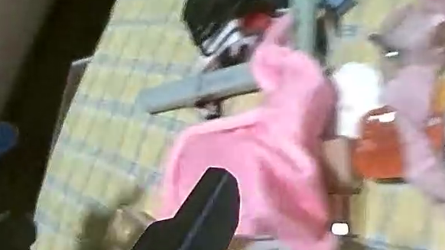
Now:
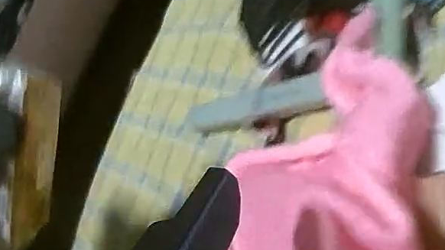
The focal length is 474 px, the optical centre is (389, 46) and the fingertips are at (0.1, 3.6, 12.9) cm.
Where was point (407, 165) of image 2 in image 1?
[316, 132]
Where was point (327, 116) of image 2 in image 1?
[256, 96]
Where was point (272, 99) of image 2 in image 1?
[211, 83]
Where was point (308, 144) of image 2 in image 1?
[241, 117]
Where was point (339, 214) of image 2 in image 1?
[265, 170]
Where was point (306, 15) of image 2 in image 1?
[238, 16]
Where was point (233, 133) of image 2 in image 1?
[178, 111]
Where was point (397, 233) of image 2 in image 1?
[308, 183]
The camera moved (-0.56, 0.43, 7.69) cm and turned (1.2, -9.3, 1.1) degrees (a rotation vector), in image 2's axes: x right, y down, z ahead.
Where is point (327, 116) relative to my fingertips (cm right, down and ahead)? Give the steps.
Same point in image 1: (256, 96)
Lens distortion: too large to triangulate
Depth ≈ 28.6 cm
Right of the camera = (x − centre x) × depth ÷ focal length = (327 − 389) × 28.6 ÷ 474 = -3.7 cm
Down from the camera = (y − centre y) × depth ÷ focal length = (116 − 46) × 28.6 ÷ 474 = 4.2 cm
Offset = (right, down, depth) − fingertips = (-3.7, 4.2, 28.6) − (0.1, 3.6, 12.9) = (-3.8, 0.6, 15.7) cm
Between the fingers? no
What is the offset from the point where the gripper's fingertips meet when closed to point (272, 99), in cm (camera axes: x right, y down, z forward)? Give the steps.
Same point in image 1: (211, 83)
Lens distortion: too large to triangulate
Depth ≈ 30.8 cm
Right of the camera ≈ -7.8 cm
Down from the camera ≈ 3.5 cm
Offset = (right, down, depth) − fingertips = (-7.8, 3.5, 30.8) − (0.1, 3.6, 12.9) = (-7.9, -0.1, 17.9) cm
Between the fingers? no
